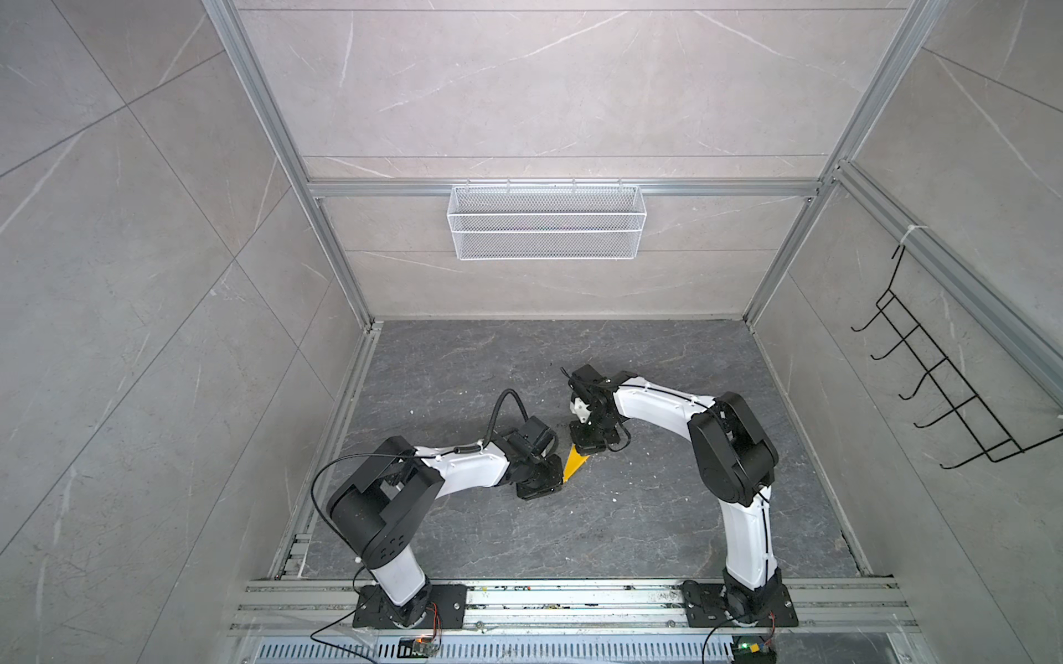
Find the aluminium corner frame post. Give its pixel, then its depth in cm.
(372, 328), 124.9 cm
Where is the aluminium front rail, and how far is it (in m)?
(323, 607), 0.761 m
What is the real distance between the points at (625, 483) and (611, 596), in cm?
22.6
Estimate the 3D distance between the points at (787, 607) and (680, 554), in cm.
19.8
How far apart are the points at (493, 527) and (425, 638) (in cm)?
21.9
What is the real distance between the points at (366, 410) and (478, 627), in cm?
57.0
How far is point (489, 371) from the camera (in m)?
1.110
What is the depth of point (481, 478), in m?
0.616
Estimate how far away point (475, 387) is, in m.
1.078
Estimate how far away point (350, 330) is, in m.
1.189
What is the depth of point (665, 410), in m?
0.621
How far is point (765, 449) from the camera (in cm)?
55.6
